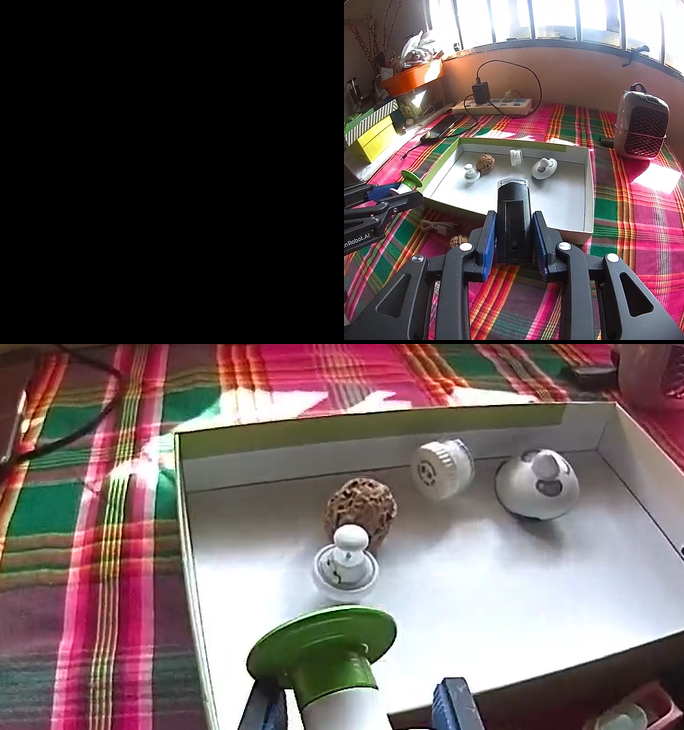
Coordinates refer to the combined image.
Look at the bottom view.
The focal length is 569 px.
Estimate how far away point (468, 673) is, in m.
0.207
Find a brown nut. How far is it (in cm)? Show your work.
Position in the image: (362, 504)
Endpoints: (327, 504), (396, 514)
Apparent size = sqrt((396 - 327)^2 + (514 - 504)^2) = 70 px
Actual size: about 2.8 cm
Distance = focal length * actual size / apparent size = 569 * 2.8 / 70 = 22.8 cm
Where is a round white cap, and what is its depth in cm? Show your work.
Position in the image: (442, 468)
Endpoints: (435, 440), (452, 498)
Apparent size = sqrt((452 - 435)^2 + (498 - 440)^2) = 60 px
Actual size: about 2.7 cm
Distance = focal length * actual size / apparent size = 569 * 2.7 / 60 = 25.6 cm
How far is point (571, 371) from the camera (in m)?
0.390
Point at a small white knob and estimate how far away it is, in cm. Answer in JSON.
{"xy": [346, 559], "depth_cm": 21.4}
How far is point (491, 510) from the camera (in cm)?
27.2
